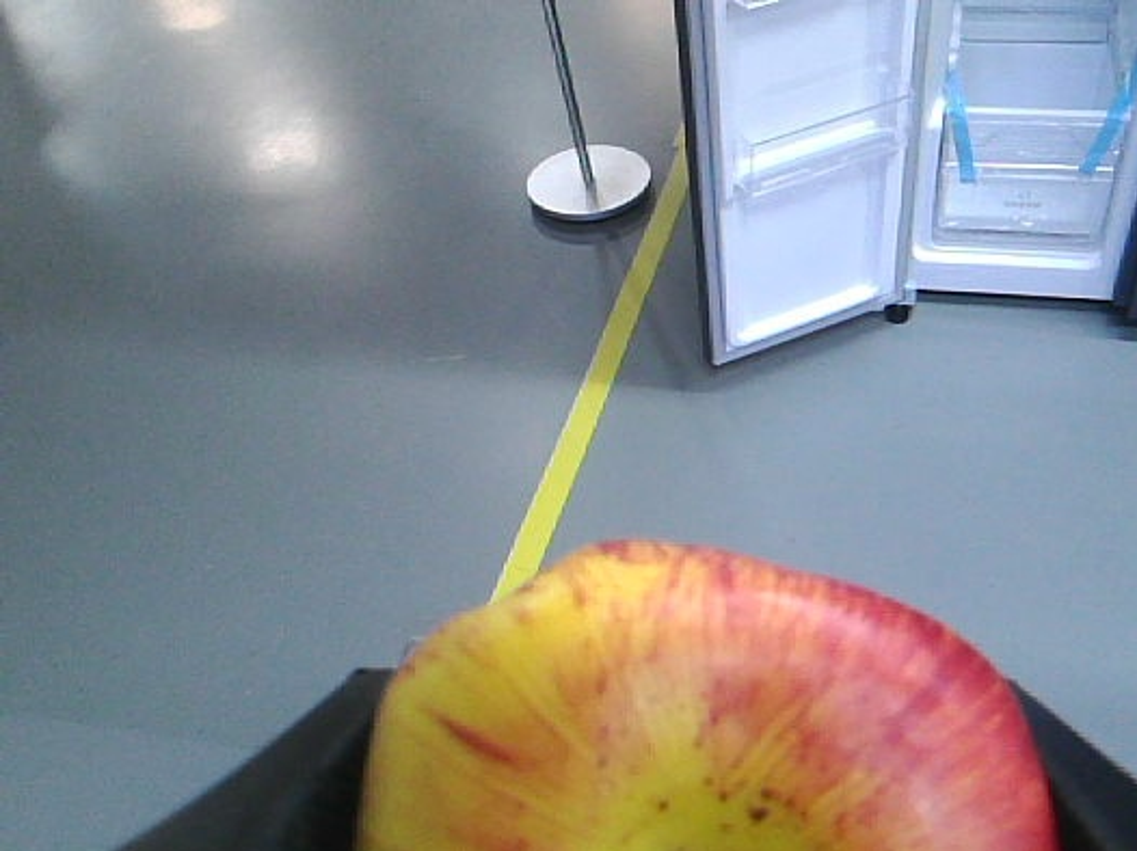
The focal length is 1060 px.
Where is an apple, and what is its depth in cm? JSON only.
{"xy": [694, 789], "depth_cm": 9.1}
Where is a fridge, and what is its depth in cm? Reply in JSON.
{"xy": [891, 150], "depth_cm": 164.6}
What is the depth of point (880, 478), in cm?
168.0
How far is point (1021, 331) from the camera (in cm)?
189.2
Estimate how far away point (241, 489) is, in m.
1.81
